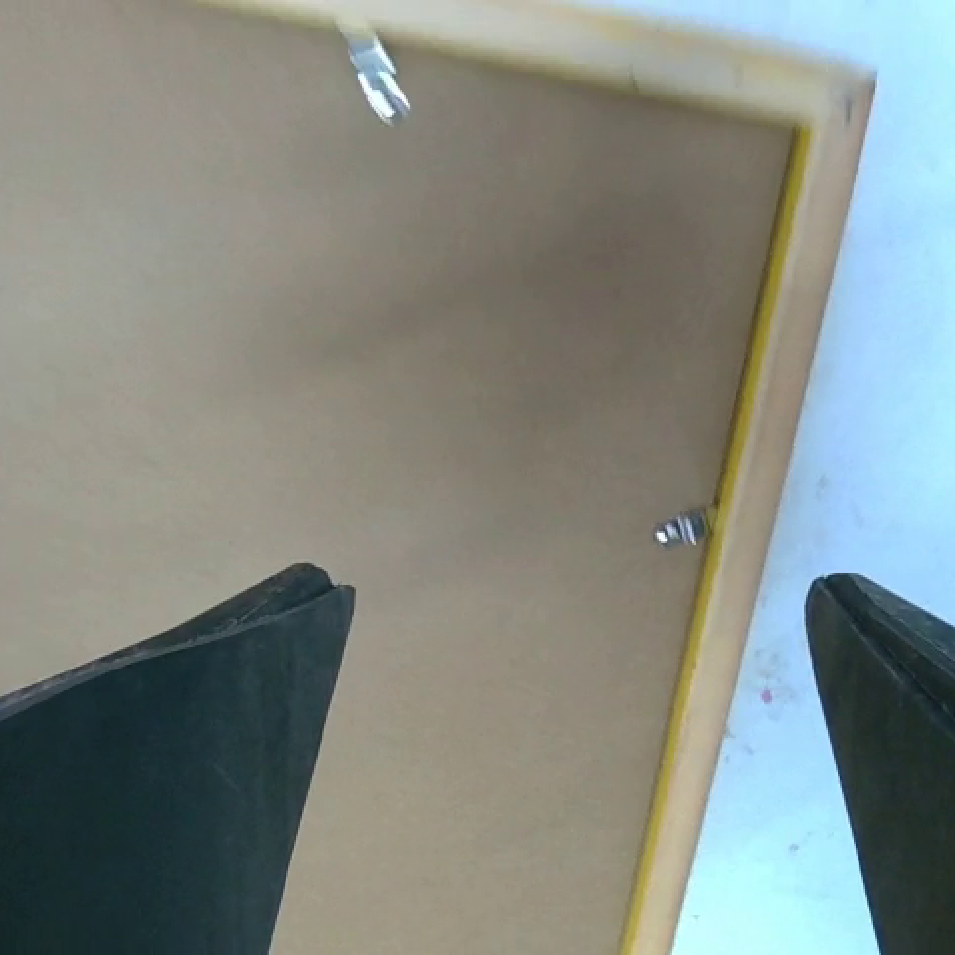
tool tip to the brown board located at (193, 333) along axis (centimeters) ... 9
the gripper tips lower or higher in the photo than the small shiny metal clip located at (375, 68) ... lower
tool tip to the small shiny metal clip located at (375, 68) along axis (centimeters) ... 13
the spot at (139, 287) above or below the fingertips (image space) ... above
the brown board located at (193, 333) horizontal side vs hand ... left
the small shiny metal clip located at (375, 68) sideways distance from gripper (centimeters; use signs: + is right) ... -5
